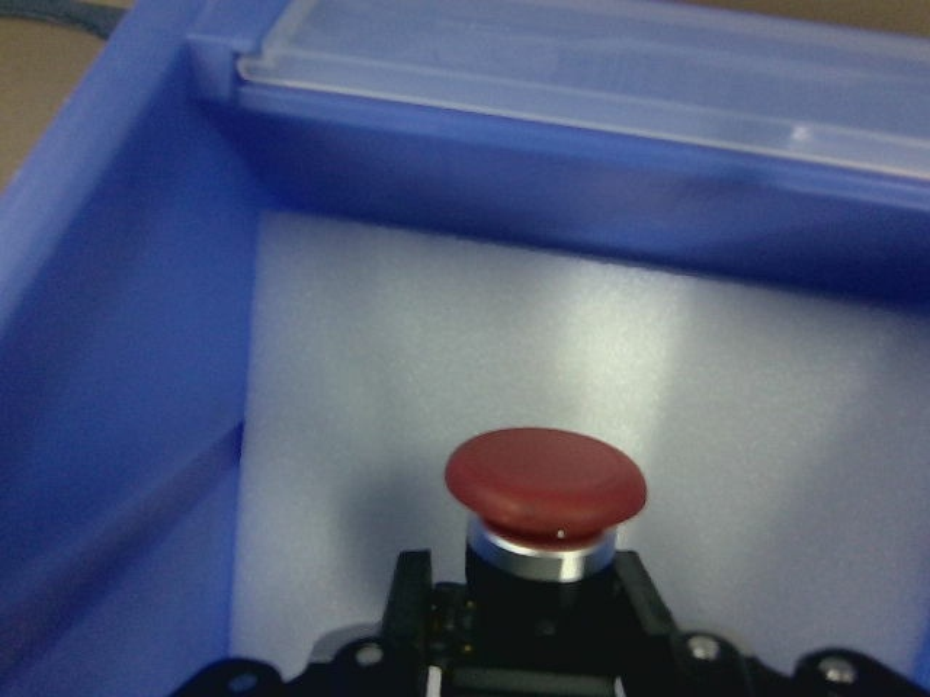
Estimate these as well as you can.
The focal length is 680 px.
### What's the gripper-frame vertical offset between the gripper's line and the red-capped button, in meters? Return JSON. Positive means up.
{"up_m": 0.035}

